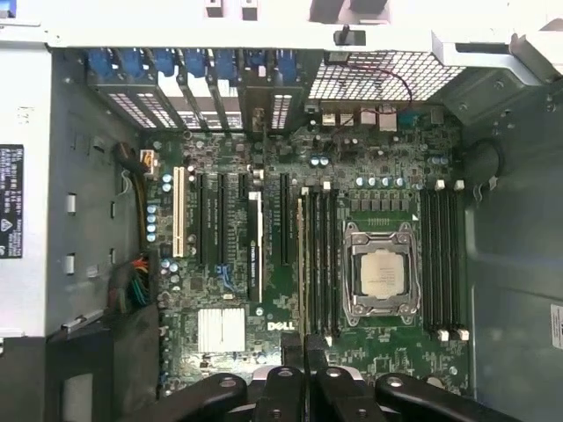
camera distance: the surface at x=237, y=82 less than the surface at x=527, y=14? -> yes
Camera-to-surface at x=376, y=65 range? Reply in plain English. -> It's about 10.0 in away.
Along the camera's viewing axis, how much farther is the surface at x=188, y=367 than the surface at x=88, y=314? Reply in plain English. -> Around 3.8 in, I think.
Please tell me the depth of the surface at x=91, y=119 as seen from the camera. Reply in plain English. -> The surface at x=91, y=119 sits about 9.7 in away.
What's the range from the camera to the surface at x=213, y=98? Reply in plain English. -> Looks like 10.4 in.
